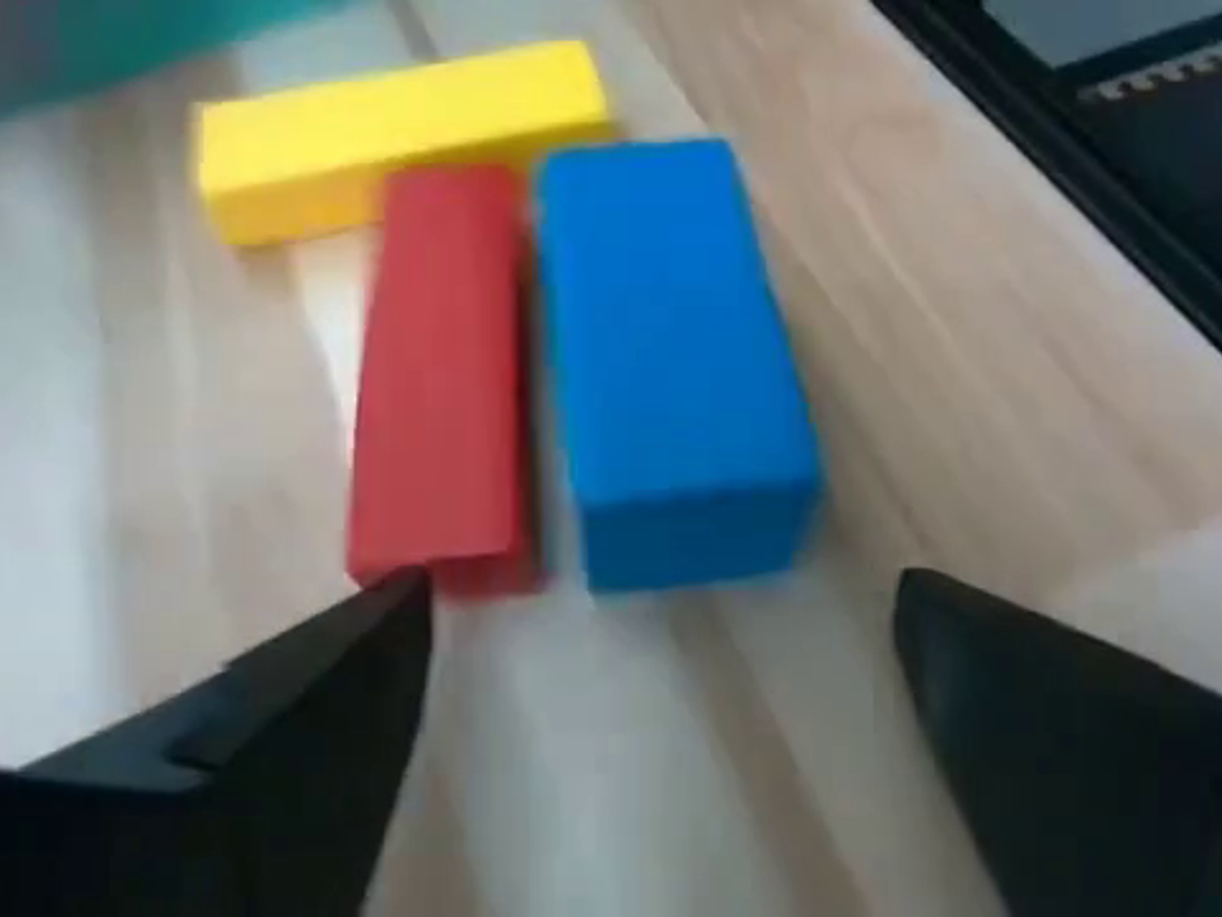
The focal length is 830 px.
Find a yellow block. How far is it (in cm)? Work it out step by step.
Position in the image: (403, 136)
Opposite edges: (200, 182), (610, 102)
Size in the image = sqrt((610 - 200)^2 + (182 - 102)^2) = 418 px
True size ≈ 7.5 cm
Distance from the camera = focal length * true size / size in the image = 830 * 7.5 / 418 = 14.9 cm
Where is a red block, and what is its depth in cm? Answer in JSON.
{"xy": [439, 368], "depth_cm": 12.2}
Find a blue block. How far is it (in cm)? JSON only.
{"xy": [668, 357], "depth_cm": 10.3}
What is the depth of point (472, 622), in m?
0.117
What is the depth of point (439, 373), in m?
0.121
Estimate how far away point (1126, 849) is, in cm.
6.8
